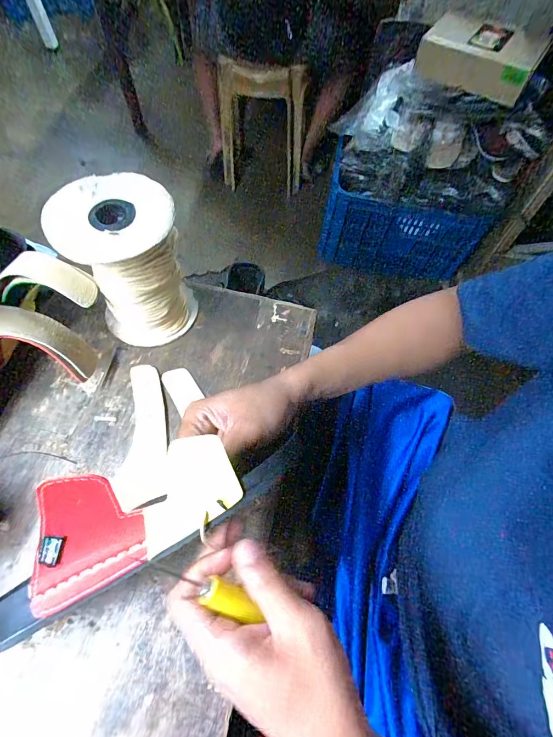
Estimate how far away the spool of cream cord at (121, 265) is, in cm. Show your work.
Edges: (76, 180), (183, 334)
Real span: about 18.7 cm
Span in the image = sqrt((183 - 76)^2 + (334 - 180)^2) = 188 px
Focal length: about 360 px
Distance = focal length * real span / span in the image = 360 * 18.7 / 188 = 35.8 cm
